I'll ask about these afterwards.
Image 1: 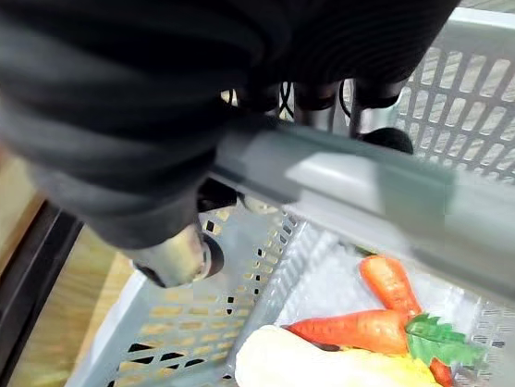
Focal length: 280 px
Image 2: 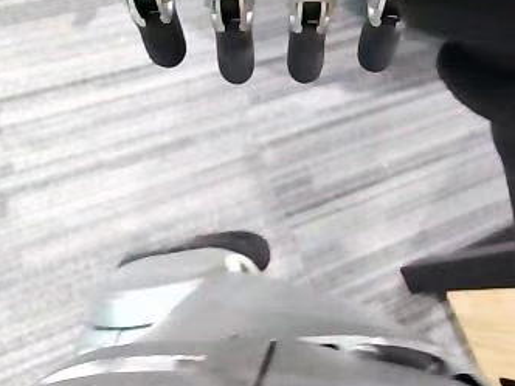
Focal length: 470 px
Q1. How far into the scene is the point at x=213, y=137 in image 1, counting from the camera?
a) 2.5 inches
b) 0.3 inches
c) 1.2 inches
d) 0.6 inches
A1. a

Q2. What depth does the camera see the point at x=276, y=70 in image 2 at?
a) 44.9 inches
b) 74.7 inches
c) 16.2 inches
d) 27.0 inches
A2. d

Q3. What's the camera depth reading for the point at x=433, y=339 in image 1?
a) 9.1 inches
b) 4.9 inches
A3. a

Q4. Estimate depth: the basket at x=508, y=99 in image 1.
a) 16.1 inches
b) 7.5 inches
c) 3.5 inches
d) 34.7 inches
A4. b

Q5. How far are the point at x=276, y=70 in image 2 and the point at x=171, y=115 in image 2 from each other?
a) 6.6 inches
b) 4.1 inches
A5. a

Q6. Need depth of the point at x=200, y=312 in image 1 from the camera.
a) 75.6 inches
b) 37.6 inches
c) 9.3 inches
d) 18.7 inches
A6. c

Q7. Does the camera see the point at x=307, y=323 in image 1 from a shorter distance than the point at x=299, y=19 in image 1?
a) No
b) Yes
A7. a

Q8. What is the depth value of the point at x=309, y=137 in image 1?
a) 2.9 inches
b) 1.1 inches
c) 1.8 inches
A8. a

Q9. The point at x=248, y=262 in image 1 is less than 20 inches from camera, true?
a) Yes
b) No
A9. a

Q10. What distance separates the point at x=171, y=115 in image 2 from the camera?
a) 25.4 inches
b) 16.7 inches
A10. a

